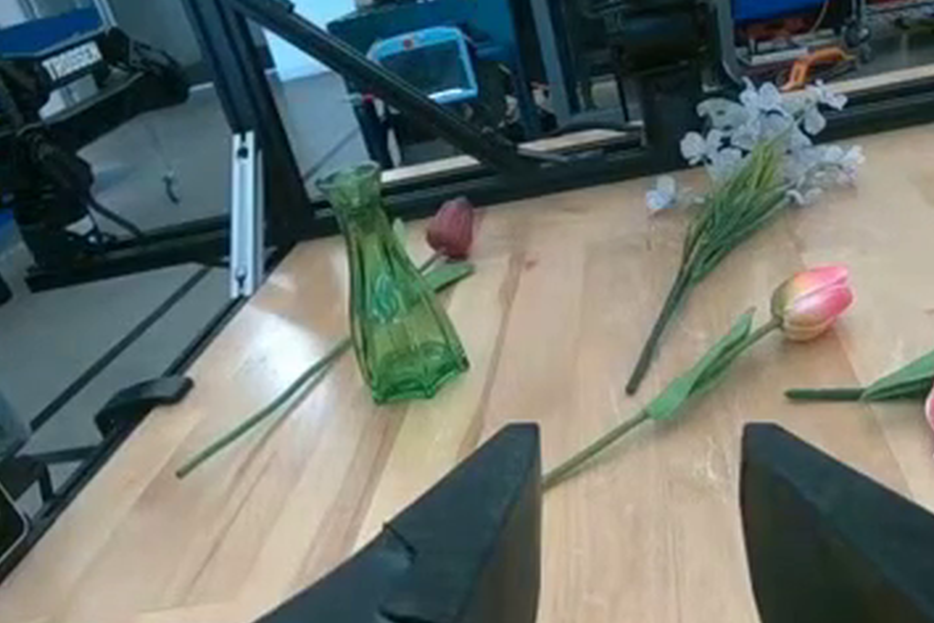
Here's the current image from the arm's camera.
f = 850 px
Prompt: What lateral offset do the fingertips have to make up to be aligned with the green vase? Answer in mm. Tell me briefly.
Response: Best guess: 102 mm left.

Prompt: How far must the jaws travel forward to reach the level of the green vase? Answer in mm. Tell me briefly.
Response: Something like 351 mm.

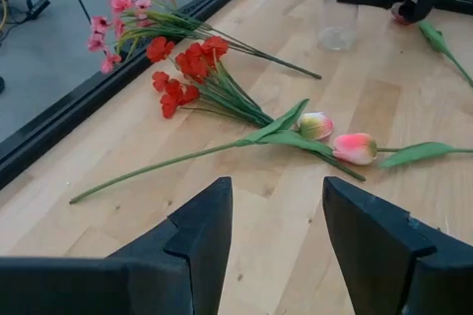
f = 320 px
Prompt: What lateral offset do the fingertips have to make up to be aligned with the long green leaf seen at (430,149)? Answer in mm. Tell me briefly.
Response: Best guess: 192 mm right.

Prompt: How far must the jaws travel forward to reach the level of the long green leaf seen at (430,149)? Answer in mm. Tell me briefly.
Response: Something like 234 mm.

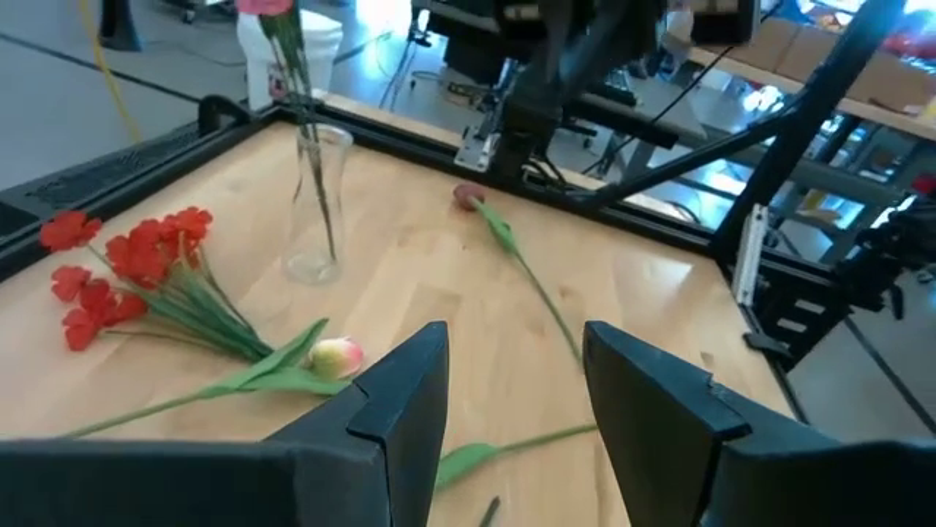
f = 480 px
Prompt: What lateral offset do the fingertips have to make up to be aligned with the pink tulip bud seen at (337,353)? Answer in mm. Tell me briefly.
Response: Best guess: 114 mm left.

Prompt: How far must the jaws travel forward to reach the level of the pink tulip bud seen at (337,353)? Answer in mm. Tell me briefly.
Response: Something like 222 mm.

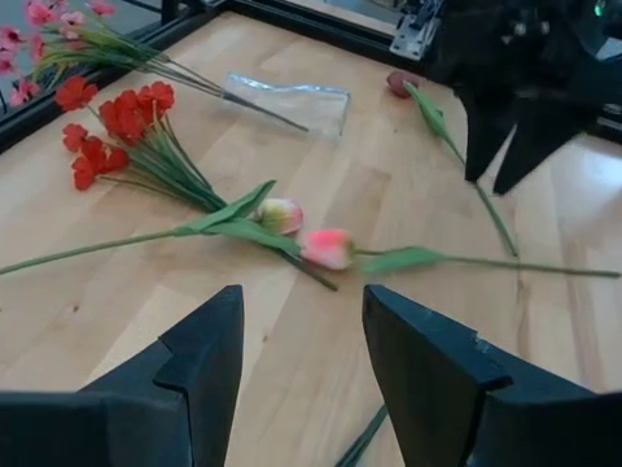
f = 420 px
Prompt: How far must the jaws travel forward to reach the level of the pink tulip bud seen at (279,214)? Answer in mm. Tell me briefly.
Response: Something like 250 mm.

